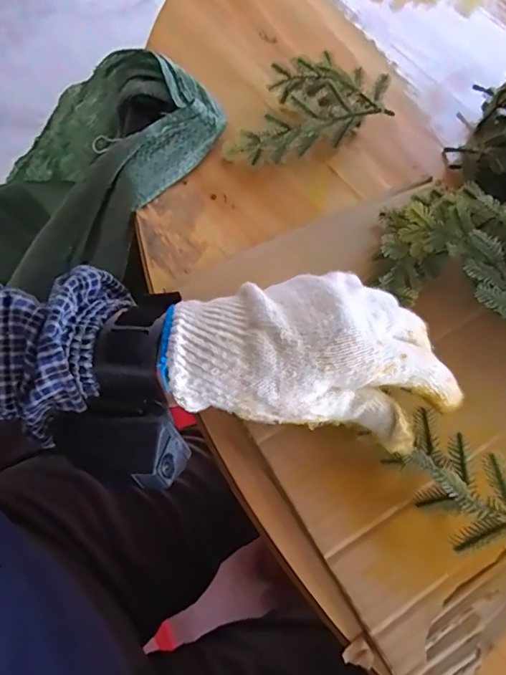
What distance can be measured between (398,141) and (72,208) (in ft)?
1.105

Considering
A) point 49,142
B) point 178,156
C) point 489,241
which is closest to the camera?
point 489,241

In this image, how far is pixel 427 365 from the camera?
10.25 inches

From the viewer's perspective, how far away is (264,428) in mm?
310

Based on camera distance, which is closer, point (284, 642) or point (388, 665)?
point (388, 665)

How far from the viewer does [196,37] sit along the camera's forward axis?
0.470 meters

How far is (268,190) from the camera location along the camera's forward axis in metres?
0.407

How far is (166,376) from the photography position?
25.1 centimetres

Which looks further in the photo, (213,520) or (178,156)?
(213,520)

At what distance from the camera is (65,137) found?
1.980 feet

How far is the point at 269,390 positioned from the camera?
0.247 m

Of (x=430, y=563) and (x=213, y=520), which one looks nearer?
(x=430, y=563)

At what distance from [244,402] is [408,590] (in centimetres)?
14.5

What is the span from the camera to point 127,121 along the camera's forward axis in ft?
1.401

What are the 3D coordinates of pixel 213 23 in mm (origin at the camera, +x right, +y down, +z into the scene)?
(-38, -301, 483)

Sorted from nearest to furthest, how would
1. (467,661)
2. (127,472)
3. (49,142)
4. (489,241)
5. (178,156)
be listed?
(127,472)
(467,661)
(489,241)
(178,156)
(49,142)

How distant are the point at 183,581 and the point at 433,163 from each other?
49.8cm

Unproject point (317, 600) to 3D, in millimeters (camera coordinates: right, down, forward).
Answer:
(37, 151, 289)

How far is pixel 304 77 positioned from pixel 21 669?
450 mm

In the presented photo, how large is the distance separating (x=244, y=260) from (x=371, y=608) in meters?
0.235

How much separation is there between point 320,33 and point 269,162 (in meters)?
0.257

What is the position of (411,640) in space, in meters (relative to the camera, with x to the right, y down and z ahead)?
(0.086, 0.164, 0.271)

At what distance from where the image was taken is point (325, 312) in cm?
25.5
